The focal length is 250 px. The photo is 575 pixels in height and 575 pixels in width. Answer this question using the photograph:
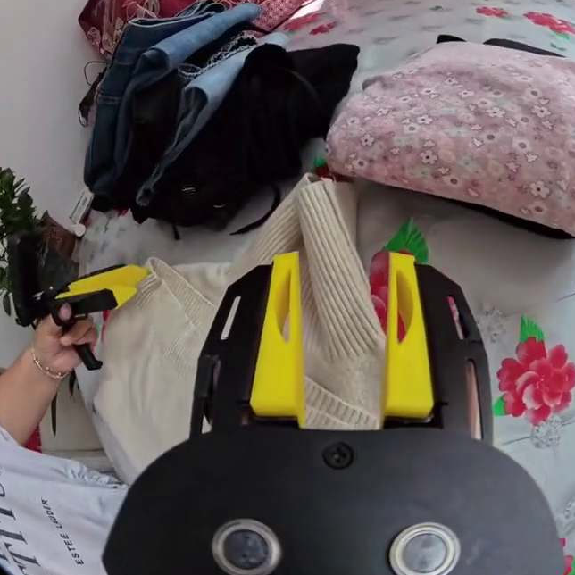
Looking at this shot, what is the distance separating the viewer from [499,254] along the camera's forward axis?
17.3 centimetres

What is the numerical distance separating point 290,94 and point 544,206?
10.25 inches

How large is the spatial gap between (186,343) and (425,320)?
0.296 meters

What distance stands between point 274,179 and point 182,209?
144mm

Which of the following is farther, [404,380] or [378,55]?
[378,55]

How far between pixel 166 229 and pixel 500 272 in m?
0.517

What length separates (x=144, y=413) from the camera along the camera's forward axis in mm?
355

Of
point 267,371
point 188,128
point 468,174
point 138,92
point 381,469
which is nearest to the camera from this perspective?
point 381,469

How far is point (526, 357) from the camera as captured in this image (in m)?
0.145

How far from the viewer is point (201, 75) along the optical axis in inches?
7.88

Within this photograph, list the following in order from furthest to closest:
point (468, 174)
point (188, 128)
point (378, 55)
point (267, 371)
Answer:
point (378, 55) > point (188, 128) > point (468, 174) > point (267, 371)

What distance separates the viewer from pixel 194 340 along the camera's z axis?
0.994 ft

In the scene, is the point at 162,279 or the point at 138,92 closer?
the point at 138,92

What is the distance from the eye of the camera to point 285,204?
0.842ft

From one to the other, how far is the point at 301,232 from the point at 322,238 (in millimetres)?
42

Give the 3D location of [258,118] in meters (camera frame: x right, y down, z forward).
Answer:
(-0.038, -0.180, 0.232)

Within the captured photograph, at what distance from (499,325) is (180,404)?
1.197 feet

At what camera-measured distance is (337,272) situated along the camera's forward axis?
21.4 cm

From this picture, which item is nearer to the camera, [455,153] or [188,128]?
[455,153]

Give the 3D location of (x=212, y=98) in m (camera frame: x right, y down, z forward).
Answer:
(-0.083, -0.184, 0.203)

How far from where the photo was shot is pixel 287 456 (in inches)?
1.90

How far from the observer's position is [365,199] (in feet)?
0.845

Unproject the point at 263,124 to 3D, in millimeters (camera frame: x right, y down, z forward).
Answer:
(-31, -174, 235)
